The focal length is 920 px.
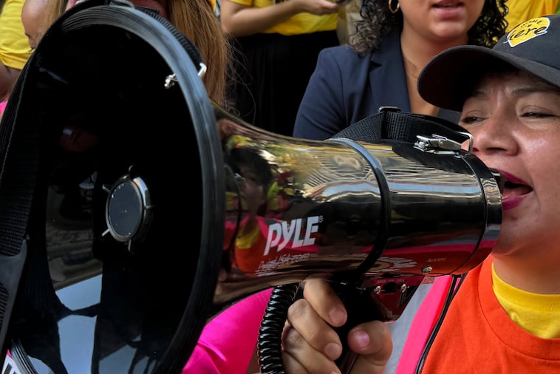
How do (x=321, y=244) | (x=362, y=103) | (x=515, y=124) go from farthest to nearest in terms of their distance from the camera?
(x=362, y=103) → (x=515, y=124) → (x=321, y=244)

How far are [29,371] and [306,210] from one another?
382 millimetres

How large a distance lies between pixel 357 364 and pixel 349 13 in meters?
3.93

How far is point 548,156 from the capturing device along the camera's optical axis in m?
1.45

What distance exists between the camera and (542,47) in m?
1.47

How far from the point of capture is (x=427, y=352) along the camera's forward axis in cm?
151

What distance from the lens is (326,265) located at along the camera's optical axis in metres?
1.07

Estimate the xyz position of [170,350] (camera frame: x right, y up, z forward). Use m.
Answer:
(-0.11, -0.16, 0.91)

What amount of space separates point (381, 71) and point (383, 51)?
0.29 feet

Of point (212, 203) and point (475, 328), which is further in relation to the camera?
point (475, 328)

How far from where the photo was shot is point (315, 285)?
1.20 m

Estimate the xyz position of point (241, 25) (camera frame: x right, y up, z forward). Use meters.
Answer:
(-0.19, 0.82, 4.70)

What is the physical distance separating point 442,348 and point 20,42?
5.94 feet

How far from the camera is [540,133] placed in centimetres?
147

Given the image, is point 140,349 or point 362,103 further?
point 362,103

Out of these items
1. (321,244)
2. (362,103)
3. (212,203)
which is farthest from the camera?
(362,103)

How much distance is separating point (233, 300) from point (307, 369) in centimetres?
26

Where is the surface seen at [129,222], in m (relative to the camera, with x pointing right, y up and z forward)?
(-0.16, -0.04, 1.03)

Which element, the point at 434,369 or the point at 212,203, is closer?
the point at 212,203

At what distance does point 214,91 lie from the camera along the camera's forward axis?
2.03 metres

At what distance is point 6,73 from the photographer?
2788 mm

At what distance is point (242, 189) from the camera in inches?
36.4

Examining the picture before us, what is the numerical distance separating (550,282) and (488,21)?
153cm
